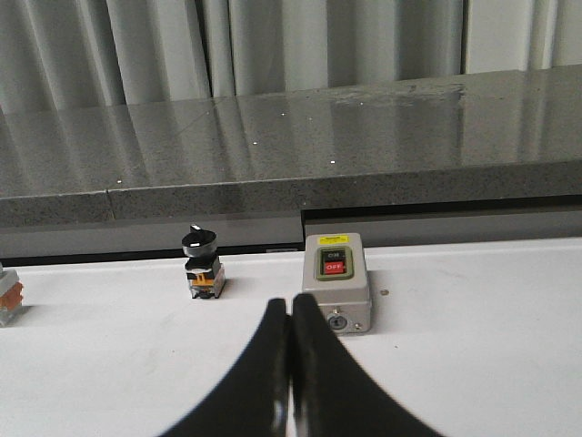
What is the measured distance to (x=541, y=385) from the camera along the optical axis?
0.324 meters

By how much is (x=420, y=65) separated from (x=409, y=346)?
2.790 feet

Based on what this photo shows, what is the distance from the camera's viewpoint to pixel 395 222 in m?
0.518

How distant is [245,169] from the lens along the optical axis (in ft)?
1.786

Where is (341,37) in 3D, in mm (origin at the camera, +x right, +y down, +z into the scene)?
(126, -399, 1057)

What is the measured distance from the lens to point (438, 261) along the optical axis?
486mm

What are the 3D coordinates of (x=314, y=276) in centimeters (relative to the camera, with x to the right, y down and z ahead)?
(2.3, 6.0, 39.5)

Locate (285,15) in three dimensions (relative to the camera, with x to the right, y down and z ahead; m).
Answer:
(-0.007, -0.448, 1.052)

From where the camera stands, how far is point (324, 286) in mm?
380

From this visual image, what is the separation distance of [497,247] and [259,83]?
0.753m

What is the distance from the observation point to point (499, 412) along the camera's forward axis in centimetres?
30.7

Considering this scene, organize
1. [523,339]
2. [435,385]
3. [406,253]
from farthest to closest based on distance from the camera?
[406,253]
[523,339]
[435,385]

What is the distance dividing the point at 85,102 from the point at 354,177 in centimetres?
92.0

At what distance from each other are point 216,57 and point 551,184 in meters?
0.805

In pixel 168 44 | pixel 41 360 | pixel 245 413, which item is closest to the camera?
pixel 245 413

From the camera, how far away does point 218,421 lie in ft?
0.209

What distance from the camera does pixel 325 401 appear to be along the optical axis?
69 millimetres

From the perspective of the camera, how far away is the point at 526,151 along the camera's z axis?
0.498 meters

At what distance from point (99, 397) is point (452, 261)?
36.1 centimetres

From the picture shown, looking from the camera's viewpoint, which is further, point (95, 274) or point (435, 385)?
point (95, 274)

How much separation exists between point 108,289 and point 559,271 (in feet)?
1.554

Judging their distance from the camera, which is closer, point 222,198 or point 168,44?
point 222,198

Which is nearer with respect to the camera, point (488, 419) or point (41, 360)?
point (488, 419)
